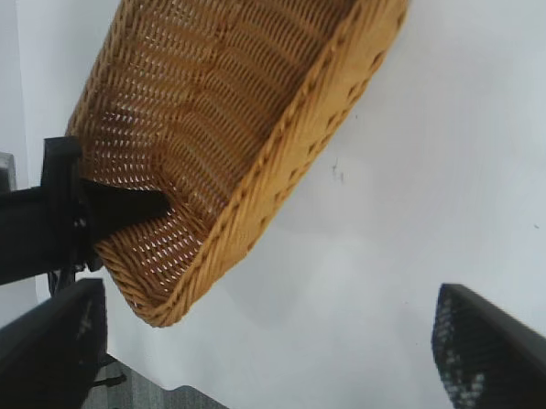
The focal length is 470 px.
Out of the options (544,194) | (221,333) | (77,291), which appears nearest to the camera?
(77,291)

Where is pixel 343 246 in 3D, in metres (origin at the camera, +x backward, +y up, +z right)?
(-0.328, -0.029, 0.049)

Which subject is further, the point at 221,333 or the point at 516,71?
the point at 221,333

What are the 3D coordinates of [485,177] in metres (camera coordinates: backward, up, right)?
(-0.264, 0.015, 0.118)

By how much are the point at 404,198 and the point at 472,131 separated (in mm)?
56

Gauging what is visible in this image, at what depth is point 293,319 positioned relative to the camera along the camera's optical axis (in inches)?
14.25

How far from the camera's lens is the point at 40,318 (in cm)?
9.4

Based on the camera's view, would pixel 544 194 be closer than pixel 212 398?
Yes

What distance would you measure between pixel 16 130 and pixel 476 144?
633mm

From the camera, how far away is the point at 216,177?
1.228ft

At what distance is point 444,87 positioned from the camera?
0.274m

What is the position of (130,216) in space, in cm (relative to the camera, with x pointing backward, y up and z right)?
(-34.5, -0.9, -10.4)

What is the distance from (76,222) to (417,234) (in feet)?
0.718

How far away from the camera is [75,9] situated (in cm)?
54.3

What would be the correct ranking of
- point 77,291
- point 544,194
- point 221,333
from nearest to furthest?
point 77,291
point 544,194
point 221,333

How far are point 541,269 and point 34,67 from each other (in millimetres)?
627

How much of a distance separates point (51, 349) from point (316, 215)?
0.258 metres

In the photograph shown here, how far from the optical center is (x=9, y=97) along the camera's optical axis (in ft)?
2.158

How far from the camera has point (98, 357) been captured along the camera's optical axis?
11.7 centimetres

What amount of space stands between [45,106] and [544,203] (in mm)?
580

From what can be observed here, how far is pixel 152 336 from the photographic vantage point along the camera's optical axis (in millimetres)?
493

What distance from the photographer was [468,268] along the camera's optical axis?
27.3cm

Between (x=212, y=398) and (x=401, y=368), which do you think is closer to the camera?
(x=401, y=368)
